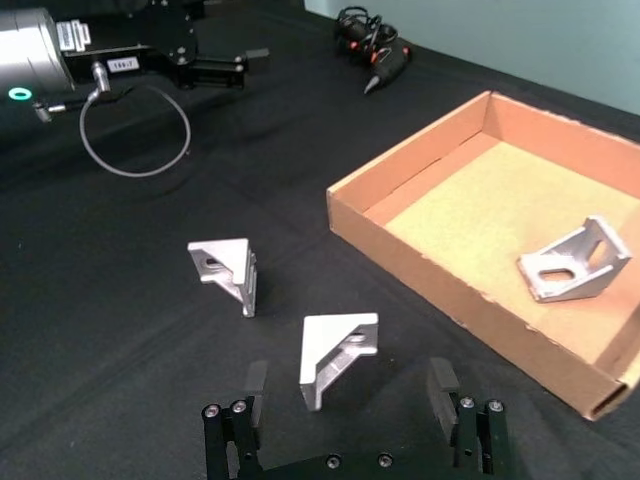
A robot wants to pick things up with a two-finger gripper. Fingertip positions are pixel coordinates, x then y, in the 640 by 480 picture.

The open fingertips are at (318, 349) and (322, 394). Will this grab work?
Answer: No

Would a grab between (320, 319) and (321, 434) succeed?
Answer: Yes

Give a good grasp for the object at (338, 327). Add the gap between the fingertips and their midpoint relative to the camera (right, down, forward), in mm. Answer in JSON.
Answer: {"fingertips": [[276, 377], [404, 342]], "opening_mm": 76, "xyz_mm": [13, 68, 223]}

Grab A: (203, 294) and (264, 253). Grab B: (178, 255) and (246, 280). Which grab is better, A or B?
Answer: A

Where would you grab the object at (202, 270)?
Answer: [[214, 296], [264, 255]]

